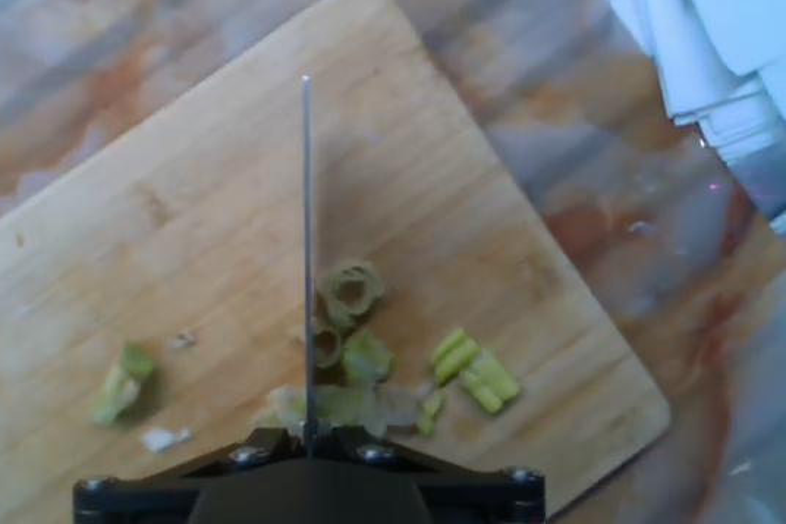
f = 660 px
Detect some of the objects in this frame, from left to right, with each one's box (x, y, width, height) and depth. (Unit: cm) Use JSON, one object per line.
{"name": "green vegetable piece", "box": [89, 342, 65, 82], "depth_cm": 25.9}
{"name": "green vegetable piece", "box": [312, 319, 31, 49], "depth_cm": 27.5}
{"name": "green vegetable piece", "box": [314, 385, 58, 41], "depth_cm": 27.6}
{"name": "green vegetable piece", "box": [318, 260, 68, 70], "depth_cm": 27.6}
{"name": "green vegetable piece", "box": [342, 329, 52, 56], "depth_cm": 27.6}
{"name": "green vegetable piece", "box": [374, 383, 47, 44], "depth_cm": 27.7}
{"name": "green vegetable piece", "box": [421, 390, 25, 30], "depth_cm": 27.7}
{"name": "green vegetable piece", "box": [430, 327, 39, 40], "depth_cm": 27.6}
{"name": "green vegetable piece", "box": [434, 339, 47, 47], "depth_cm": 27.6}
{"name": "green vegetable piece", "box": [460, 370, 43, 44], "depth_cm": 27.6}
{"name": "green vegetable piece", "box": [471, 349, 48, 52], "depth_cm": 27.7}
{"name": "white paper", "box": [699, 94, 83, 53], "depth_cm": 30.4}

